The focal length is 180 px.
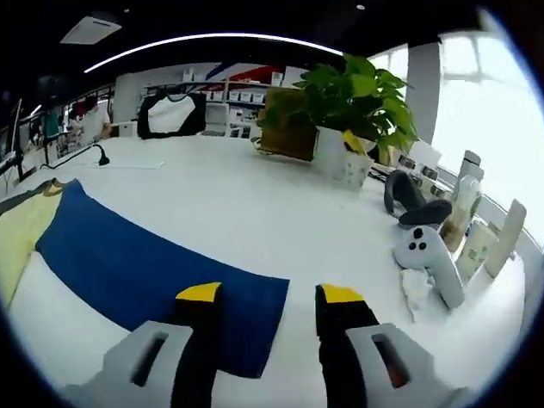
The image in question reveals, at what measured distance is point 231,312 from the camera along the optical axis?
0.113m

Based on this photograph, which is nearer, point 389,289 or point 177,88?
point 389,289

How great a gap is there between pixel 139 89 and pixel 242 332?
6.653 meters

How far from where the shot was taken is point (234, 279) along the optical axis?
143 mm

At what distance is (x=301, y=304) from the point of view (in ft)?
0.426

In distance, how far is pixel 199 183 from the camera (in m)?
0.309

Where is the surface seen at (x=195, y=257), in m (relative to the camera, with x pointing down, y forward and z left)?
(0.051, 0.156, 0.072)

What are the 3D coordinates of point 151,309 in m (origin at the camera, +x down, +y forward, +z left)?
(0.079, 0.096, 0.089)

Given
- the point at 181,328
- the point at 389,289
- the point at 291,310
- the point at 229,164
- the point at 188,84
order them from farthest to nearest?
the point at 188,84 > the point at 229,164 > the point at 389,289 > the point at 291,310 > the point at 181,328

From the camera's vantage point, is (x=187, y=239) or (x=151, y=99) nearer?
(x=187, y=239)

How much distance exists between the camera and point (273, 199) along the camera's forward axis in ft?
0.977

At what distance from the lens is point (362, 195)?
0.388m

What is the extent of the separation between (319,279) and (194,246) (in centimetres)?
12.8

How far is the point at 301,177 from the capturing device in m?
0.427

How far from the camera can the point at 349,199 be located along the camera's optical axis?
1.158ft

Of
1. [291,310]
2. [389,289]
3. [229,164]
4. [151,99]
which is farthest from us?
[151,99]

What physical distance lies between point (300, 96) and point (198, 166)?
401 mm

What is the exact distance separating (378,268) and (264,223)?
0.152 meters

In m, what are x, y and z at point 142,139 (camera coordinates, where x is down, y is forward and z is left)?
(-0.326, 0.707, 0.657)

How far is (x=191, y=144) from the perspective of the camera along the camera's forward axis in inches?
25.34

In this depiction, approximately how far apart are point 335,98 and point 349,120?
0.217ft

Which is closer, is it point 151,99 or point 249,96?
point 151,99

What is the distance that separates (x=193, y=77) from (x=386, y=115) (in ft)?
18.200
